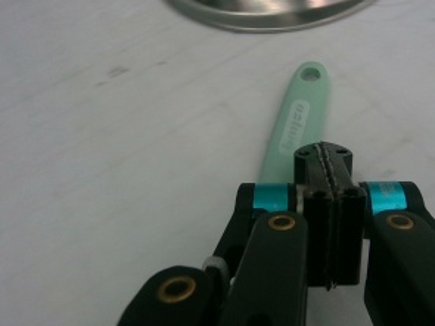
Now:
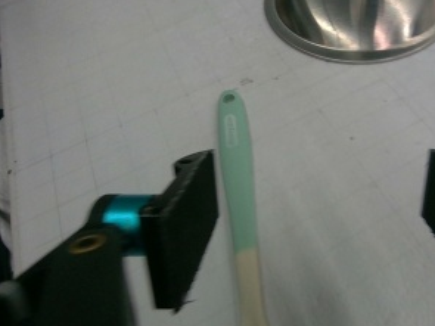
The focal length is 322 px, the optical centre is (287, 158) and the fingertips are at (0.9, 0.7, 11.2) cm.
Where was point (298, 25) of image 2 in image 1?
out of view
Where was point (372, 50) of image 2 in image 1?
[301, 11]
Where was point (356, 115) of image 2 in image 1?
[278, 106]
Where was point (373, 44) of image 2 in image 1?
[303, 3]
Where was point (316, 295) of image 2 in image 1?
out of view
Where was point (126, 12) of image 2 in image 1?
out of view
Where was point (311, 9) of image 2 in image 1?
out of view
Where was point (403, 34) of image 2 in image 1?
out of view
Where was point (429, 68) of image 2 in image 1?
[382, 29]
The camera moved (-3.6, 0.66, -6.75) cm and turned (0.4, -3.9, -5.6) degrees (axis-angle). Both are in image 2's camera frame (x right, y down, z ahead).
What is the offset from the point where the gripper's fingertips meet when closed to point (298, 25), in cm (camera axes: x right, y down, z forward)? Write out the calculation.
In image 1: out of view, so can't triangulate
Estimated depth: about 23.4 cm
Right of the camera = (x - centre x) * depth / focal length = (298 - 287) * 23.4 / 322 = 0.8 cm
Down from the camera = (y - centre y) * depth / focal length = (25 - 158) * 23.4 / 322 = -9.7 cm
From the fingertips = (right, down, depth) - fingertips = (0.8, -9.7, 23.4) - (0.9, 0.7, 11.2) = (-0.1, -10.4, 12.2) cm
Between the fingers? no
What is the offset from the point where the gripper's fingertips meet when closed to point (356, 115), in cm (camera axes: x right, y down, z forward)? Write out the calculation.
In image 1: (278, 106)
Lens distortion: small
With the camera's turn undone = (278, 106) rotated by (-0.4, 3.9, 5.6) degrees = (305, 109)
Disparity in x = 305 - 356 = -51 px
Pixels from centre = 305 - 287 = 18 px
Depth = (focal length * move right - pixels from centre * move ahead) / disparity = (322 * (-3.6) - 18 * (-6.75)) / (-51) = (-1159.2 - (-121.5)) / (-51) = -1037.7 / (-51) = 20.3 cm
Right of the camera = (x - centre x) * depth / focal length = (356 - 287) * 20.3 / 322 = 4.4 cm
Down from the camera = (y - centre y) * depth / focal length = (115 - 158) * 20.3 / 322 = -2.7 cm
From the fingertips = (right, down, depth) - fingertips = (4.4, -2.7, 20.3) - (0.9, 0.7, 11.2) = (3.5, -3.4, 9.1) cm
Between the fingers? no
